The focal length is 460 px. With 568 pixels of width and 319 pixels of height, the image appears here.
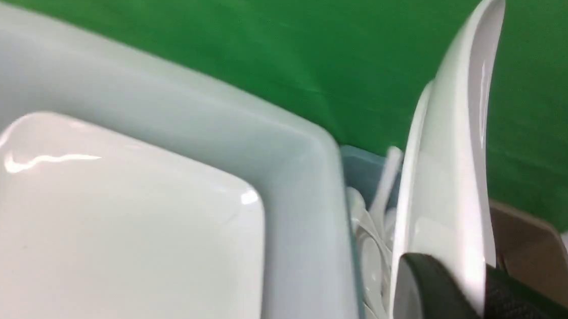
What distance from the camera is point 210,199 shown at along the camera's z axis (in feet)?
1.391

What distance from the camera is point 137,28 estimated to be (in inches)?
15.24

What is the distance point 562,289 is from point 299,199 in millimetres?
528

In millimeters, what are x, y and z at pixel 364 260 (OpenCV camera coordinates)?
(90, 113, 511)

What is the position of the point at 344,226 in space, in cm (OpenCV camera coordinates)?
(5.3, 6.0, 40.4)

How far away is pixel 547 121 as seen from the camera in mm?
534

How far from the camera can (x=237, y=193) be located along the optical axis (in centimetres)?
43.5

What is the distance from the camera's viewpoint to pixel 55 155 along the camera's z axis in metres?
0.362

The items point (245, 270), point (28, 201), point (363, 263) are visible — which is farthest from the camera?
point (363, 263)

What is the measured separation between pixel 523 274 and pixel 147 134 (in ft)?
2.173

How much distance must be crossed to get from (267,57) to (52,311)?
0.893 feet

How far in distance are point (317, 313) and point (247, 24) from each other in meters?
0.251

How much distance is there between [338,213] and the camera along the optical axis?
0.409 meters

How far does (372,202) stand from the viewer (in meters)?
0.592

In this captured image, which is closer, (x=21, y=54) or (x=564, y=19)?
(x=21, y=54)

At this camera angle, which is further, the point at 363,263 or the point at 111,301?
the point at 363,263

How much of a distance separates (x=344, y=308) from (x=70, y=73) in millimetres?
288

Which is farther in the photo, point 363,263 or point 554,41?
point 363,263

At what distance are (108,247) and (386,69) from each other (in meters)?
0.298

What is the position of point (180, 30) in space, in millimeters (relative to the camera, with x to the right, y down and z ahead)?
(-89, -111, 392)

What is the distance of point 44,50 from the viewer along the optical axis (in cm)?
34.4

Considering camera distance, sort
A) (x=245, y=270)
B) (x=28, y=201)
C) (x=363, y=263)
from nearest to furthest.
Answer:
(x=28, y=201)
(x=245, y=270)
(x=363, y=263)

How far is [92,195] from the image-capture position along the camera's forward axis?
368 mm
